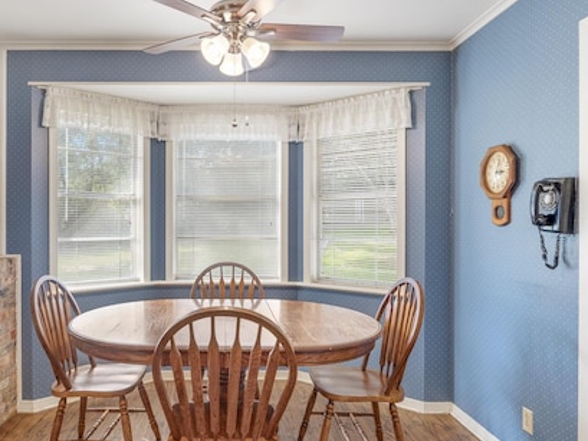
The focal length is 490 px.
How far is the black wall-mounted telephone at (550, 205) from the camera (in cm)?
211.7
